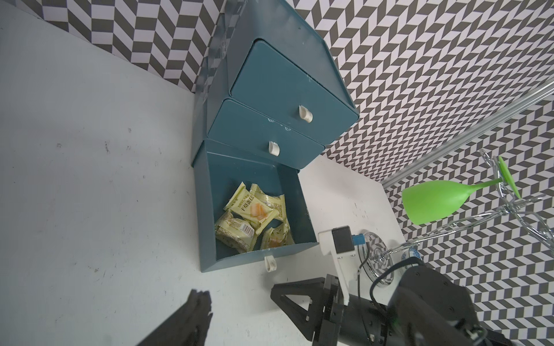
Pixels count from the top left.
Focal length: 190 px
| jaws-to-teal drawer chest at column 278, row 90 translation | 1.4cm left; 7.5cm up; 20.7cm forward |
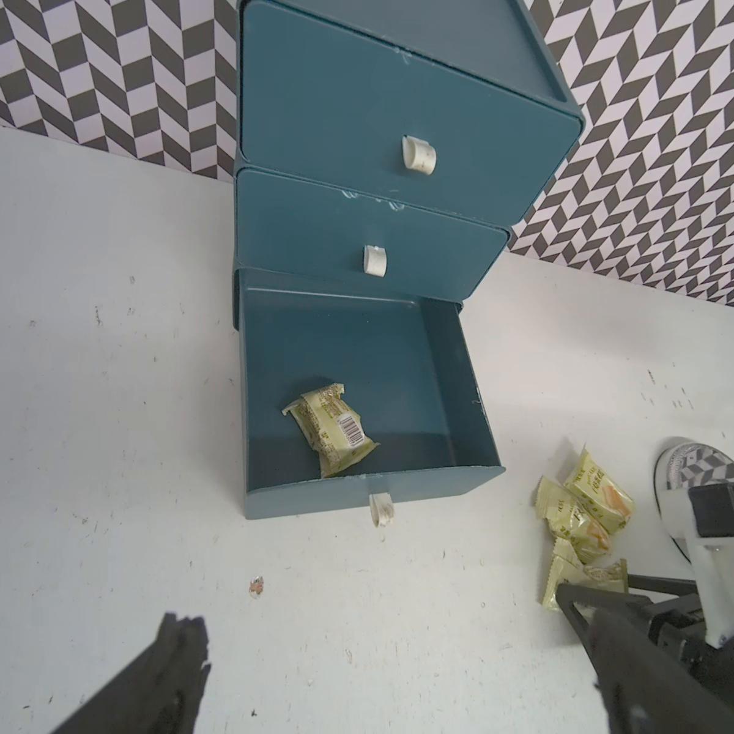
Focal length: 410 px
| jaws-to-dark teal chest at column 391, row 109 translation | 1.1cm right; 11.4cm up; 19.7cm forward |
